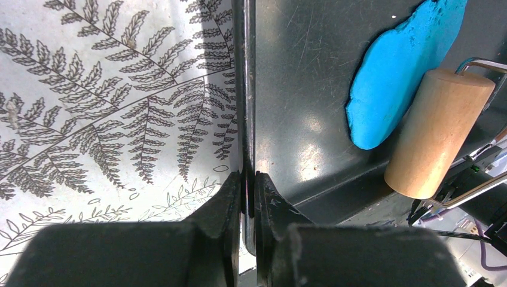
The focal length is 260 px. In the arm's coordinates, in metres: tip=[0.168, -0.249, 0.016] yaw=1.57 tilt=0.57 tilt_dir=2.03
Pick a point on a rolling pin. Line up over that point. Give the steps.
Rolling pin: pixel (453, 94)
Going straight down, the gripper lands at: (245, 171)
Error right in the picture: about 0.136 m
Error up in the picture: about 0.033 m
Picture right, in the arm's axes = (cos(yaw), sin(yaw)) = (cos(1.57), sin(1.57)) = (0.001, 1.000)
Picture up, in the arm's axes = (-sin(yaw), cos(yaw)) = (-1.000, 0.001)
Move = error right * picture right + error up * picture up = 0.136 * (0.001, 1.000) + 0.033 * (-1.000, 0.001) = (-0.033, 0.136) m
Target = tip + move = (0.168, -0.249) + (-0.033, 0.136) = (0.135, -0.113) m
Length of the move = sqrt((-0.033)^2 + 0.136^2) = 0.140 m
Lined up to begin with (within 0.02 m)? 0.140 >= 0.02, so no
